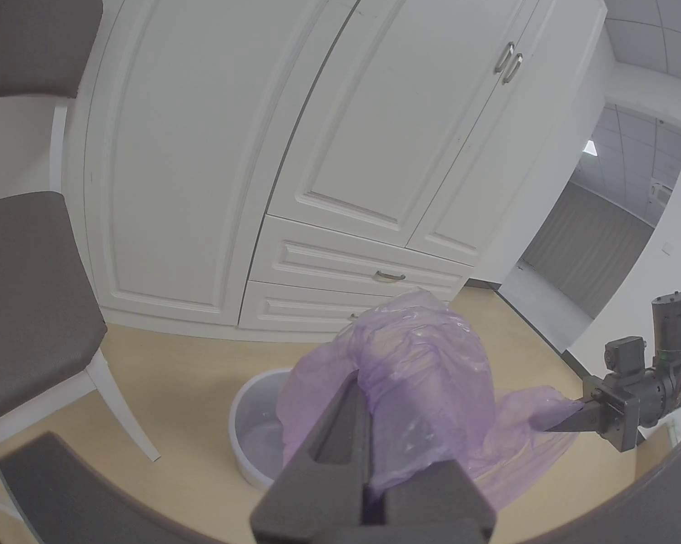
How far away from the viewer does the spot at (439, 233) sit, in m?

Approximately 0.678 metres.

depth of the spot at (545, 174)
I need it in m.

Approximately 1.433 metres.

The spot at (196, 127) nearer to the lens than the spot at (176, 366)? (Y/N)

Y.

Estimate the distance between the camera and the spot at (529, 168). I need it in m.

Approximately 0.612 metres.

Less than 0.98 metres from the camera: is that where the spot at (484, 331) is? (Y/N)

N.

What distance is the spot at (558, 363) from the camera at, in m?

Approximately 1.376 metres.

